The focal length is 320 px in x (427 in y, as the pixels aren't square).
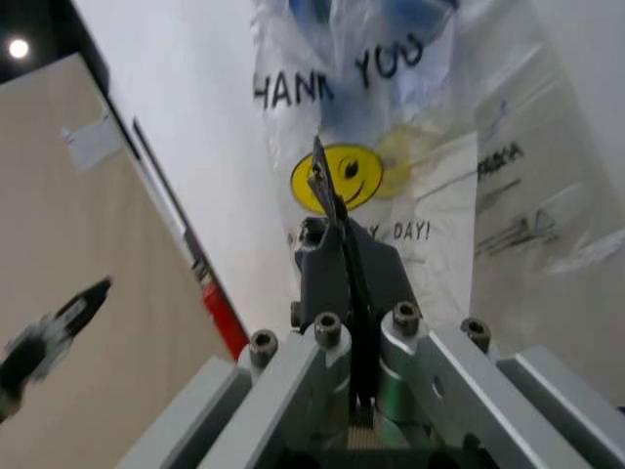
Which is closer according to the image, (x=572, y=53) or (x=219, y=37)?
(x=572, y=53)

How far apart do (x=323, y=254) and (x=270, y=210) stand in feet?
1.321

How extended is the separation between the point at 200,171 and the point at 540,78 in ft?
1.774

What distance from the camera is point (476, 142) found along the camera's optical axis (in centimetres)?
27.2

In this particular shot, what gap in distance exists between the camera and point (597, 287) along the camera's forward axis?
0.262 meters

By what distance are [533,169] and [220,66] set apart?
0.410 meters

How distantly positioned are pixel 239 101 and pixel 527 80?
361mm

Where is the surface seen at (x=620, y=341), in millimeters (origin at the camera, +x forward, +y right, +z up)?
(266, 264, -66)

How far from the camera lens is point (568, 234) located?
0.859 feet

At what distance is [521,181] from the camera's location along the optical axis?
27.0cm

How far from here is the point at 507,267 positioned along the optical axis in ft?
0.988

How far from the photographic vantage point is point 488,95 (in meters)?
0.262

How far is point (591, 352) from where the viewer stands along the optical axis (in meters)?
0.282

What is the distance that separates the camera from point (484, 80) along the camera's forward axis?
0.261m

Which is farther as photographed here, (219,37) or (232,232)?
(232,232)

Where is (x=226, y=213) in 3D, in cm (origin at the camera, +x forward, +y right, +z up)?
(60.8, -15.9, 3.4)

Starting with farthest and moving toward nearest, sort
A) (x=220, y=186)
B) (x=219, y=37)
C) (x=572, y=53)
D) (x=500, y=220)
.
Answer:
(x=220, y=186)
(x=219, y=37)
(x=500, y=220)
(x=572, y=53)

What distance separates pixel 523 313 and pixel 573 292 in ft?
0.140

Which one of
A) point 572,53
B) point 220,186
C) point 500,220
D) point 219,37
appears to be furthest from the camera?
point 220,186

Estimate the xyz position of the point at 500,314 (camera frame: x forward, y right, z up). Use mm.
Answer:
(319, 194, -58)

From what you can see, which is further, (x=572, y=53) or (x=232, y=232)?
(x=232, y=232)

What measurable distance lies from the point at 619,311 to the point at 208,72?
0.531 m

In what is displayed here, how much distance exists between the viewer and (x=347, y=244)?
0.417ft
